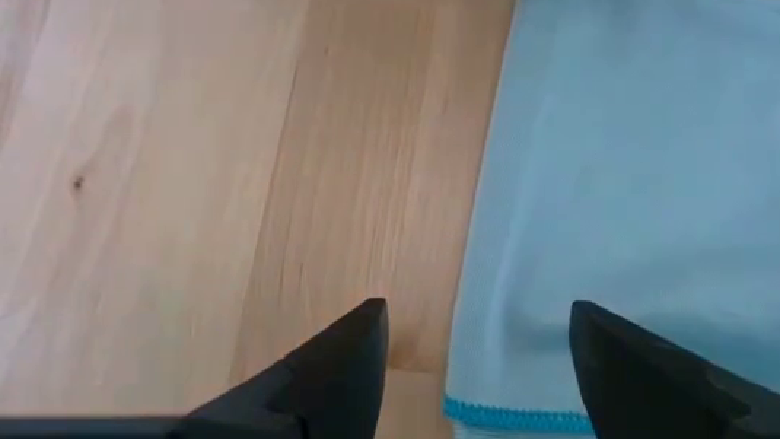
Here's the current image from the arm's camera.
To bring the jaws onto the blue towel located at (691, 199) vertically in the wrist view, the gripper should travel 0.6 inches up.
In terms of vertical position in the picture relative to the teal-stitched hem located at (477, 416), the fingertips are further up.
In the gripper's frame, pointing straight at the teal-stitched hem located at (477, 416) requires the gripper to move down.
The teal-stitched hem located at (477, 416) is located 1.9 inches from the end effector's fingertips.
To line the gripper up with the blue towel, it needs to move 3.0 inches right.
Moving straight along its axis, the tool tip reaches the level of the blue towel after 2.4 inches.
